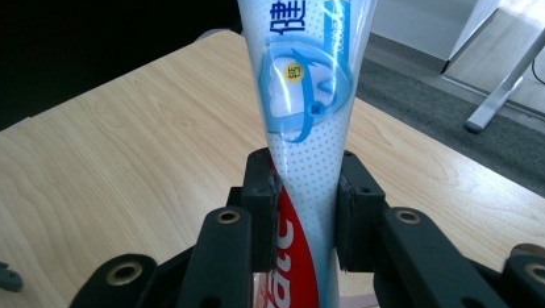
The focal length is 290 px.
Would the point at (313,133) be more than 50 mm from the camera in this shot? Yes or no?
Answer:
yes
From the camera, how far is the point at (535,242)? Reply in plain English.
Answer:
268 mm, roughly.
what is distance of the point at (142,217) to the camera
Reply in plain English.
Answer:
About 293 mm from the camera.
How far does the camera sit from the point at (269,9)? Reply in plain English.
Answer:
I'd say 77 mm.
